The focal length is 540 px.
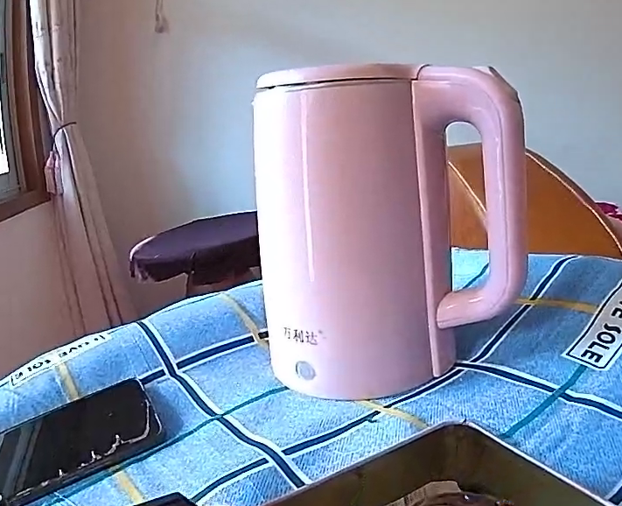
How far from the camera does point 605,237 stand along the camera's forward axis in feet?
3.137

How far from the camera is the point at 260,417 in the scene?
0.337m

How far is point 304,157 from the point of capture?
326 millimetres

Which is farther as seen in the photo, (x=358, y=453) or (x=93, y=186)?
(x=93, y=186)

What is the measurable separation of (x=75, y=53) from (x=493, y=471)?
218.9 cm

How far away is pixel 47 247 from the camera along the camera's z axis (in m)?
1.894

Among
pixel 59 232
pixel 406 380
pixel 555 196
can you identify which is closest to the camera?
pixel 406 380

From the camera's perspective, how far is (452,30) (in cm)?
209.3

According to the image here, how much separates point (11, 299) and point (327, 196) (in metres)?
1.756

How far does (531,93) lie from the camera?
2.125 meters

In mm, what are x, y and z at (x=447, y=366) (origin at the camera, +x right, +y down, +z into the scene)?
(95, 78, 359)

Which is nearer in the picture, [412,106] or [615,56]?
[412,106]

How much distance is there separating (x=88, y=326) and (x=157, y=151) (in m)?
0.772

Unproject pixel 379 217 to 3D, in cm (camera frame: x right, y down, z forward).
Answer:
(4.0, -2.1, 32.3)

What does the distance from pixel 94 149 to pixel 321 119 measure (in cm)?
220.1

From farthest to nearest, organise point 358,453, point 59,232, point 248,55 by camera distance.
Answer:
point 248,55 → point 59,232 → point 358,453

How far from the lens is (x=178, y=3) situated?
6.891 ft

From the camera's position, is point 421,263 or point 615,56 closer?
point 421,263

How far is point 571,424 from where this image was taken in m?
0.265

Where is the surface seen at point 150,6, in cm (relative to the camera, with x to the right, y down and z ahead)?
(-74.1, -108.8, 210.3)

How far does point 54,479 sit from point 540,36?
7.728 ft

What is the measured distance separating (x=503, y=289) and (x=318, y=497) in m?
0.178

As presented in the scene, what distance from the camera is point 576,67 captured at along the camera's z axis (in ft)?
6.825
